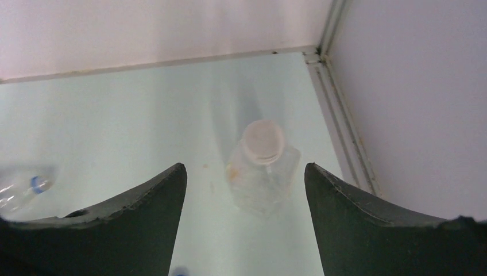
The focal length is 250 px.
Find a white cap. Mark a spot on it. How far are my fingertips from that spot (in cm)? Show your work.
Where the fingertips would meet: at (244, 168), depth ≈ 14.9 cm
White cap: at (262, 143), depth ≈ 23.9 cm
Ahead = object depth − fingertip depth = 23.9 − 14.9 = 9.0 cm
Right of the fingertips ≈ 1.7 cm
Down from the fingertips ≈ -1.3 cm
Straight-line distance = √(ahead² + right² + down²) = √(9.0² + 1.7² + (-1.3)²) = 9.3 cm
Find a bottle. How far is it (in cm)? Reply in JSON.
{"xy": [264, 159], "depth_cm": 23.9}
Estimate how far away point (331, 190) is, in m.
0.102
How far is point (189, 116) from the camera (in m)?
0.528
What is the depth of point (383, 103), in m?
0.441
